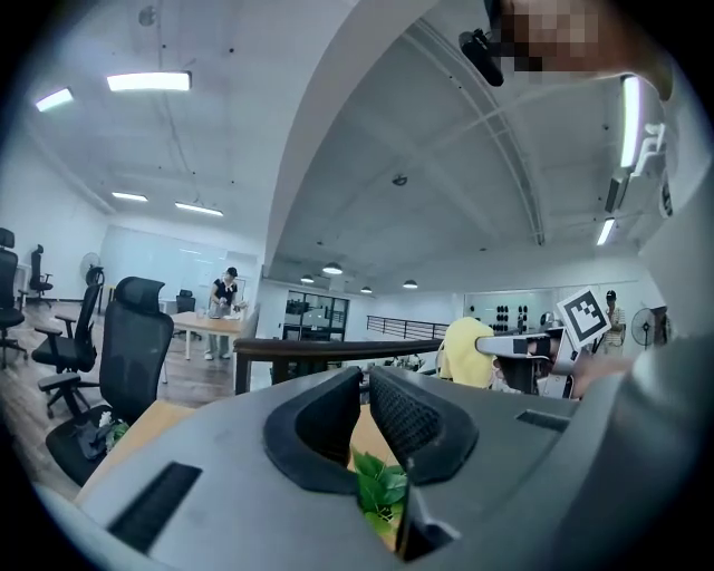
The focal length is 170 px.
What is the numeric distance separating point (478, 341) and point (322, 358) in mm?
589

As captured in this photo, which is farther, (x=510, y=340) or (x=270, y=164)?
(x=270, y=164)

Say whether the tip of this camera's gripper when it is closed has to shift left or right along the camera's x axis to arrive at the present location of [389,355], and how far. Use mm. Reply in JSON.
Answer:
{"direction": "right", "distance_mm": 151}

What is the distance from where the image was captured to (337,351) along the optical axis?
2.248 feet

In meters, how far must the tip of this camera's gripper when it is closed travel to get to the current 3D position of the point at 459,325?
0.232

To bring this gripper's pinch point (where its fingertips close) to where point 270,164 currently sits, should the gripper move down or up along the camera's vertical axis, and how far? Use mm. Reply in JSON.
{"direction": "up", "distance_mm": 2306}

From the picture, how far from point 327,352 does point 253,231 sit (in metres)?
4.970

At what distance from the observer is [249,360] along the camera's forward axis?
1.701ft

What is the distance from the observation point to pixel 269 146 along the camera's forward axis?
213.1cm

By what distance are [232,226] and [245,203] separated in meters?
0.860

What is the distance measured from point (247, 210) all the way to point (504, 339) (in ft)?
17.415

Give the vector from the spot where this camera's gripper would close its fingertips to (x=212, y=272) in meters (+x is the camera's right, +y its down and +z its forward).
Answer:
(-3.764, -0.377, 3.389)

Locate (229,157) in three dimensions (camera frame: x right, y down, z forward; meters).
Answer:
(-2.432, -2.383, 2.217)

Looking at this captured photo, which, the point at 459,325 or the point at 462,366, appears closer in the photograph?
the point at 462,366

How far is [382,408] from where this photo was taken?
9.5 centimetres

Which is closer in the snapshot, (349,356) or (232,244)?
(349,356)

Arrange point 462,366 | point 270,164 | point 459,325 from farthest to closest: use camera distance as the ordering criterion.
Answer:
1. point 270,164
2. point 459,325
3. point 462,366

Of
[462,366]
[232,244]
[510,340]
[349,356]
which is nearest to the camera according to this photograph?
[510,340]

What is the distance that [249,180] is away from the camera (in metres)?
2.868

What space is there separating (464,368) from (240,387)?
700 mm

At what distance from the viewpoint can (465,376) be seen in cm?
22.4

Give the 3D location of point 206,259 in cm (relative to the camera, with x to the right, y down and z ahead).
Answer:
(-391.1, -66.8, 342.5)

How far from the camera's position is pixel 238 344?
486 millimetres

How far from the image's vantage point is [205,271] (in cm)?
338.8

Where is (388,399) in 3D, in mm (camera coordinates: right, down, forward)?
(18, 70, 91)

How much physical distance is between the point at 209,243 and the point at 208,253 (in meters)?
0.267

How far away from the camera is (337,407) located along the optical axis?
8.2cm
